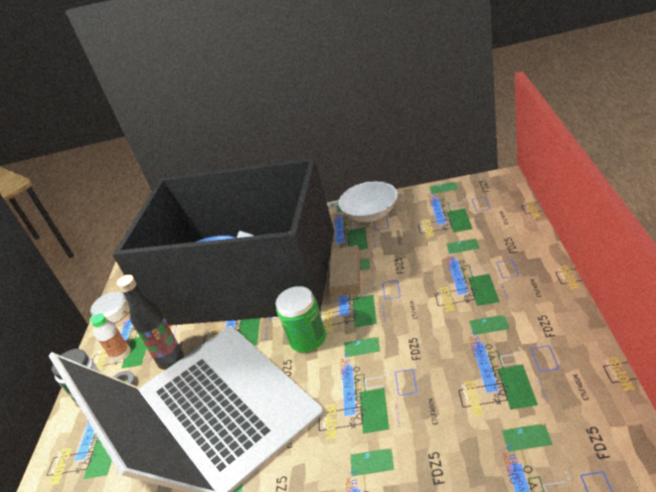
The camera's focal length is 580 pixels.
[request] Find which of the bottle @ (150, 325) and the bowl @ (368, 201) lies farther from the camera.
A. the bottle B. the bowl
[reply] B
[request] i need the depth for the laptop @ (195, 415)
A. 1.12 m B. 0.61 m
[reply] A
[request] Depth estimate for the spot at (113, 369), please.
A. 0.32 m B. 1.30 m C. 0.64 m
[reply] B
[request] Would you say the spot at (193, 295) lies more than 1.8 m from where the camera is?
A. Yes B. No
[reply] B
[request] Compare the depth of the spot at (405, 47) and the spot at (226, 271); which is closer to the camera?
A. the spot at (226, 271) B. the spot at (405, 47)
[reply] A
